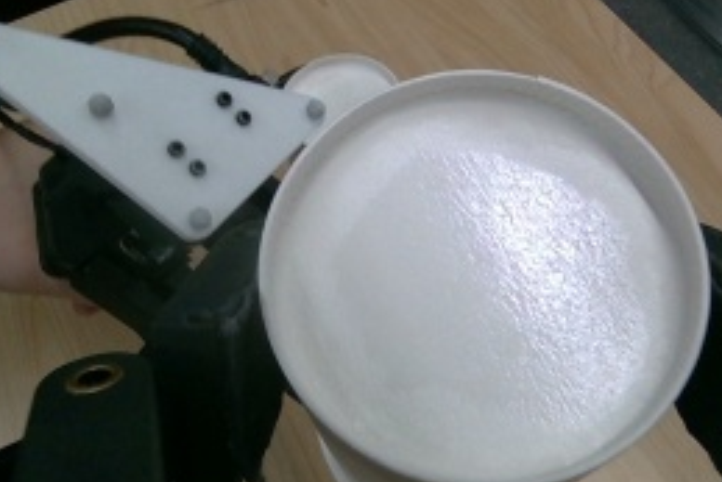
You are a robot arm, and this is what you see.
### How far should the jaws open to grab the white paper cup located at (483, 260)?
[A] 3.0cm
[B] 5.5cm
[B]

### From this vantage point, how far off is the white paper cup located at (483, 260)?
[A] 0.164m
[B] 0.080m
[B]

